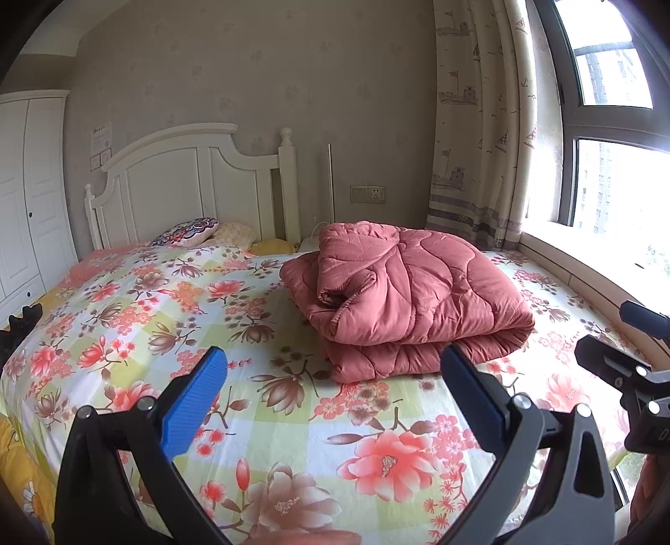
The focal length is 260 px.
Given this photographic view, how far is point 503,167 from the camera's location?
635 millimetres

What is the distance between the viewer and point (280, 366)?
300 mm

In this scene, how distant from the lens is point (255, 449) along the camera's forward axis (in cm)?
19.4

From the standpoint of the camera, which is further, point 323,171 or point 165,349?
point 323,171

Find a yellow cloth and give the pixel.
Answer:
(17,461)

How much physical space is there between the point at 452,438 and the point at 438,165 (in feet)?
3.416

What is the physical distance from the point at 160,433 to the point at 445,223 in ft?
3.612

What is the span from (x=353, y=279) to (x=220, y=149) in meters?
1.227

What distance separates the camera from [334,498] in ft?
0.495

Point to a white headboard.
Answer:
[189,185]

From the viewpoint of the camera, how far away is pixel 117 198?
1.159 metres

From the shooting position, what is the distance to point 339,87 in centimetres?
102.2

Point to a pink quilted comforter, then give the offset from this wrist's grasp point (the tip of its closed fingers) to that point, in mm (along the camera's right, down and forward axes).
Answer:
(411, 294), offset (78, -17, 124)

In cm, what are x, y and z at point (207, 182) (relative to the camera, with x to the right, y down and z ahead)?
(-66.3, -48.9, 117.8)

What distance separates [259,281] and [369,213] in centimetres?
91.3

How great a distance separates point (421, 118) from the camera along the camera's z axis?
1.081 m

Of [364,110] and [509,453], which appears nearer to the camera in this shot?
[509,453]

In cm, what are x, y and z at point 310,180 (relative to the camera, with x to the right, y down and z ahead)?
(-11.9, -47.6, 122.3)

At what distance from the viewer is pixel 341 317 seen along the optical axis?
8.65 inches

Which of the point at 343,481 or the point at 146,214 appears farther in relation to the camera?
the point at 146,214

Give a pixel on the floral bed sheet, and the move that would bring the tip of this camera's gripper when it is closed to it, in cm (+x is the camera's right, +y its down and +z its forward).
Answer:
(168, 319), offset (-28.2, 3.8, 24.0)
